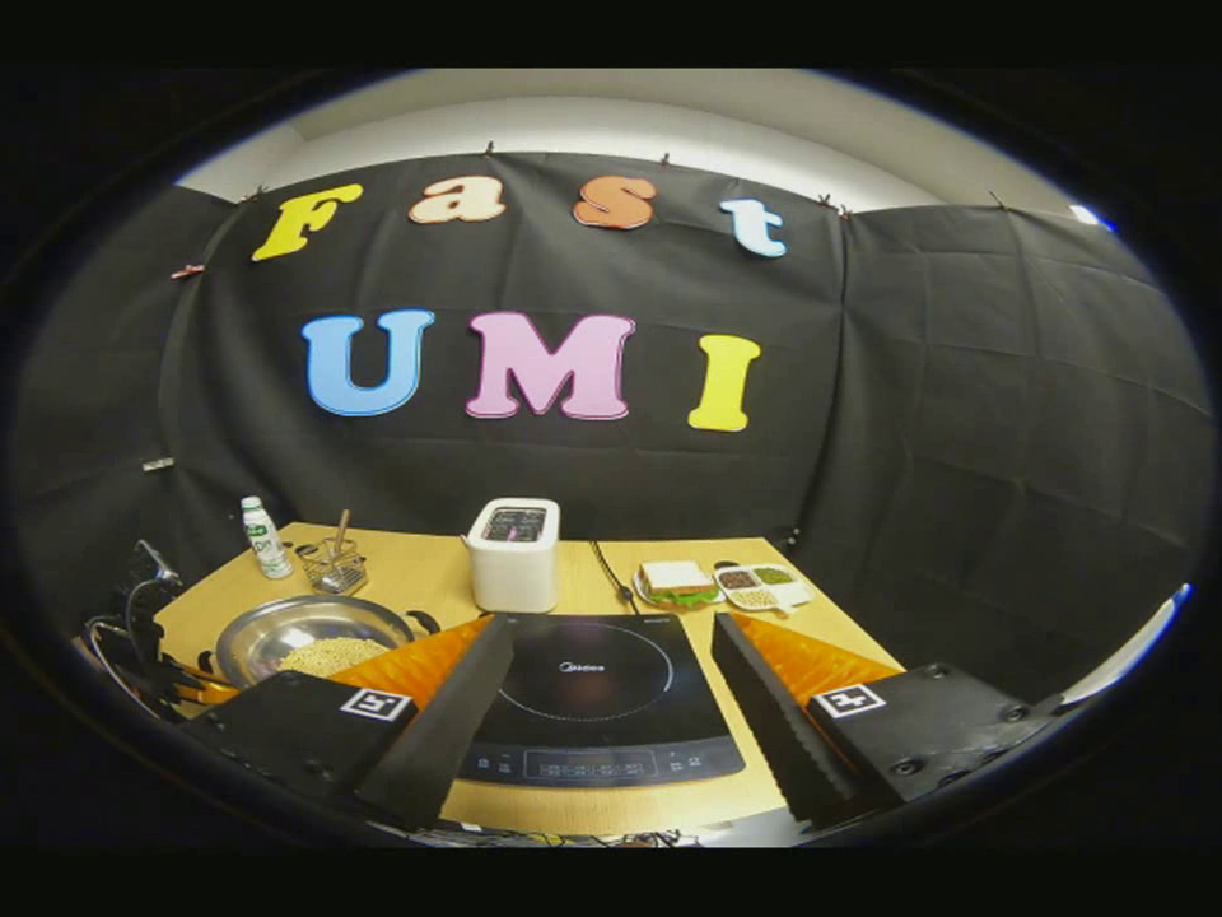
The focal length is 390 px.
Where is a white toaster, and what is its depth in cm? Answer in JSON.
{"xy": [509, 539], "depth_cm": 53.8}
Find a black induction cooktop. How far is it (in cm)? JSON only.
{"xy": [605, 715], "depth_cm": 32.1}
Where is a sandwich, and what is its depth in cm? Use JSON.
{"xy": [674, 583], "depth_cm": 59.3}
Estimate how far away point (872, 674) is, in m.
0.075
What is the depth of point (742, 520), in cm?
94.1
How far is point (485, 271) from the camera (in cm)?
65.7
